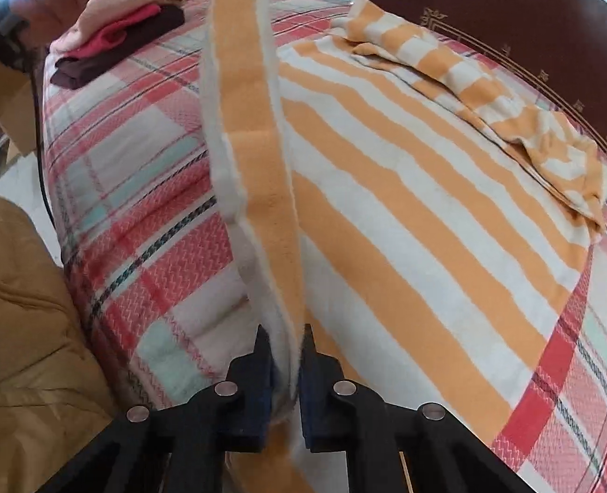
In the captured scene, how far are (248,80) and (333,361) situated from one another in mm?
106

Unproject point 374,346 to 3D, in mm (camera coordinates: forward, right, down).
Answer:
(126, 34, 46)

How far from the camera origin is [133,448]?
4.6 centimetres

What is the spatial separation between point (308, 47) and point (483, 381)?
34.0 centimetres

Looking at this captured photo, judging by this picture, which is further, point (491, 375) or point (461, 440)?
point (491, 375)

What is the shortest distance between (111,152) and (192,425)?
0.763 feet

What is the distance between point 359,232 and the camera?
0.508 ft

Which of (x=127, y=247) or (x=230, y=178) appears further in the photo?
(x=127, y=247)

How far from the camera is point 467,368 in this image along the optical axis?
0.120 meters

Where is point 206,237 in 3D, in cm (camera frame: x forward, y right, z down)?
(15.0, -5.3, -0.5)

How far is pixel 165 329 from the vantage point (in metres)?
0.125

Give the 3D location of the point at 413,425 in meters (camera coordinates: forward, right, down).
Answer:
(0.064, 0.031, 0.049)

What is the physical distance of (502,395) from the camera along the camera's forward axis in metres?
0.111

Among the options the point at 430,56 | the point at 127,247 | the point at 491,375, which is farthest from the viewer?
the point at 430,56

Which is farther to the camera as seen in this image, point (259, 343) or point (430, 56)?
point (430, 56)

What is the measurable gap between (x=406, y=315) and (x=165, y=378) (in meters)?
0.121

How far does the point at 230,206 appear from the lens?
0.312ft

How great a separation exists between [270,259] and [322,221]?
0.219 ft

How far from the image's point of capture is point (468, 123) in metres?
0.215

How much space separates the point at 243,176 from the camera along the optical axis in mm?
94

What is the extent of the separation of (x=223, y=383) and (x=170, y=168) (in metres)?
0.158

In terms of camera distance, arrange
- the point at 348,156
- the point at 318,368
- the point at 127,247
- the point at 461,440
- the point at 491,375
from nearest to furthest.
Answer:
the point at 461,440 → the point at 318,368 → the point at 491,375 → the point at 127,247 → the point at 348,156

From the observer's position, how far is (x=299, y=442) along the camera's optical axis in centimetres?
10.4
